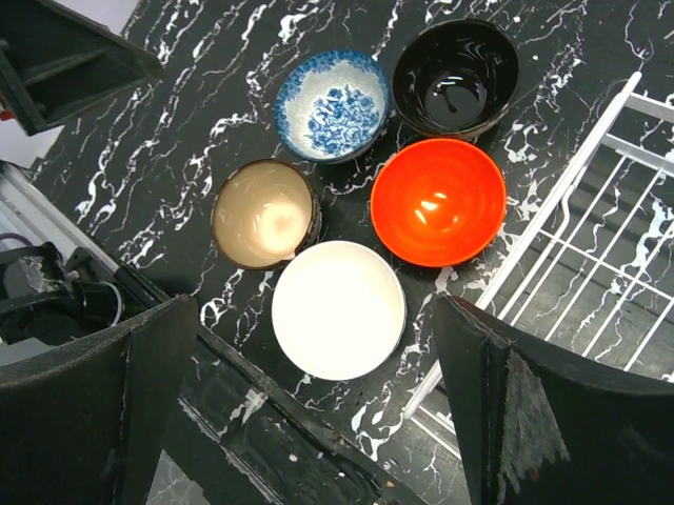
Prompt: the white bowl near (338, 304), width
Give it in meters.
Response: I'd say 0.116 meters.

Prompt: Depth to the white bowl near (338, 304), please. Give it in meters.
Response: Depth: 0.404 meters.

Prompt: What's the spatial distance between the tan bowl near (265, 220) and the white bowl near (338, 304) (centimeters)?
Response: Close to 12.5 centimeters.

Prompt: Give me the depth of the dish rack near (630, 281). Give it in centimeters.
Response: 34.2 centimeters or so.

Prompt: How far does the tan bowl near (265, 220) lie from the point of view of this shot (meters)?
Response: I'd say 0.450 meters.

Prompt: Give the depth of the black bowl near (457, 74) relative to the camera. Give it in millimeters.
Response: Depth: 404 millimeters.

